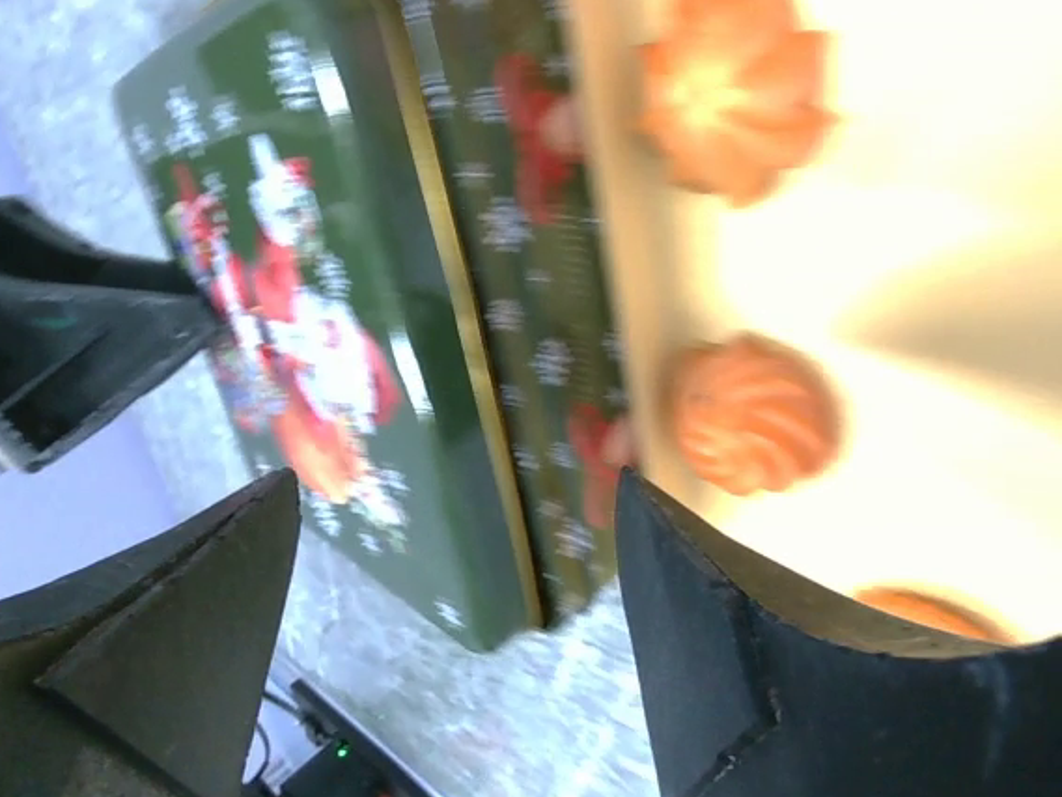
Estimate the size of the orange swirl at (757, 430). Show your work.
Physical size ≈ 3.8 cm
Edges: (735, 340), (773, 492)
Apparent size = √((773 - 735)² + (492 - 340)²) = 157 px
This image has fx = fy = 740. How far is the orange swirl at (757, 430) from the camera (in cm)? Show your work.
Distance = focal length · physical size / apparent size = 740 · 3.8 / 157 = 17.9 cm
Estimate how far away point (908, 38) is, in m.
0.12
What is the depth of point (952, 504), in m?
0.15
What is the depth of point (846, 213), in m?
0.14
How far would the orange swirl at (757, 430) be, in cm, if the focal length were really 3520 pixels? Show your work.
Distance = focal length · physical size / apparent size = 3520 · 3.8 / 157 = 85.2 cm
